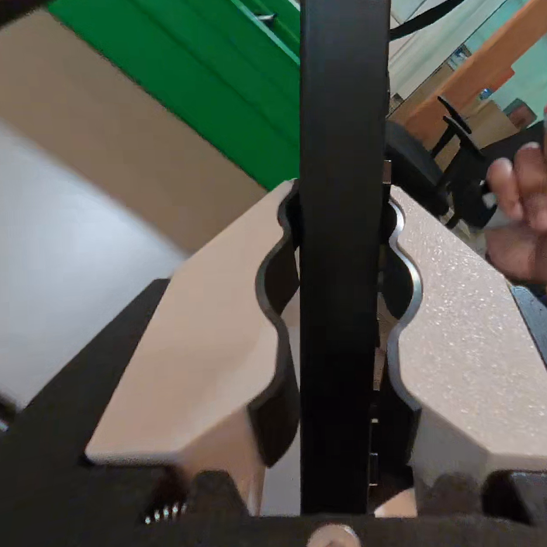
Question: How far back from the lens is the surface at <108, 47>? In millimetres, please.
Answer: 359 mm

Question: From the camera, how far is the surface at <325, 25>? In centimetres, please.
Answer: 10.0 cm

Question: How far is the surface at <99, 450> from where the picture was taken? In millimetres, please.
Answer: 71 mm

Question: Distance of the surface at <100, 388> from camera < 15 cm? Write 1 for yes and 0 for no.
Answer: 1

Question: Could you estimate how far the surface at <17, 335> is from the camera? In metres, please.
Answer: 0.197 m

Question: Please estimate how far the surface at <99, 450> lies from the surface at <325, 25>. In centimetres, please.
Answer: 9.2 cm

